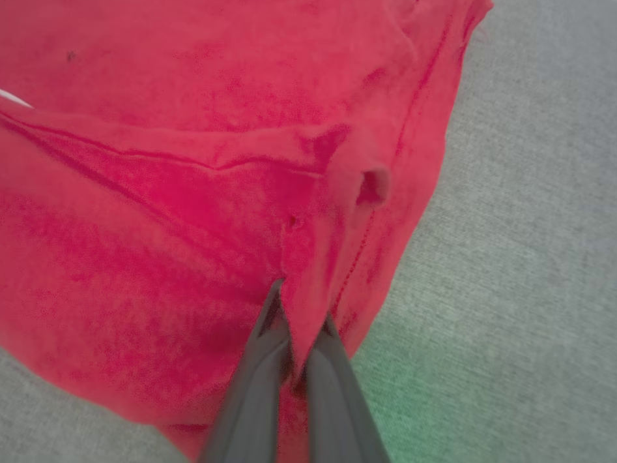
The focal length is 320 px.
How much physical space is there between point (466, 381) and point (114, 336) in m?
0.122

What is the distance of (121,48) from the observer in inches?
4.93

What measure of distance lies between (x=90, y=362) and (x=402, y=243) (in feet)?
0.374

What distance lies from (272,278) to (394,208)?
52mm

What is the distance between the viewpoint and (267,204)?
0.113 m

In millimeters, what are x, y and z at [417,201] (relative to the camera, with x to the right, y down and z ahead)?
(41, -11, 124)

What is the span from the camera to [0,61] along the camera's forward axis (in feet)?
0.389

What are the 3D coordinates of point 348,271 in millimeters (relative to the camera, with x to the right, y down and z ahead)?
(13, 13, 109)

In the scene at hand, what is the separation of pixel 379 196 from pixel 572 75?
138 mm

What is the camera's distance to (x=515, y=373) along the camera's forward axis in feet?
0.389

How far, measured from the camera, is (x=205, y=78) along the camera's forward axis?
0.127 metres

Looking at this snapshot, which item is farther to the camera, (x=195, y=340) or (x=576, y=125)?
(x=576, y=125)

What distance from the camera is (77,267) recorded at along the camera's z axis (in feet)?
0.346

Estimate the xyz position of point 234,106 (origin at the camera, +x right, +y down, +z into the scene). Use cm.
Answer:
(-2.9, -4.9, 12.5)

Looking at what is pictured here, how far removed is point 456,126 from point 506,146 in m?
0.024

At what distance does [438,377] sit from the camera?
0.116 meters

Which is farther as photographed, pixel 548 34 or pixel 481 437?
pixel 548 34

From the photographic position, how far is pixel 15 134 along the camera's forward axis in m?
0.111

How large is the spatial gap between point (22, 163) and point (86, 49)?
0.177 ft

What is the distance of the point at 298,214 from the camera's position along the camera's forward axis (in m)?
0.111
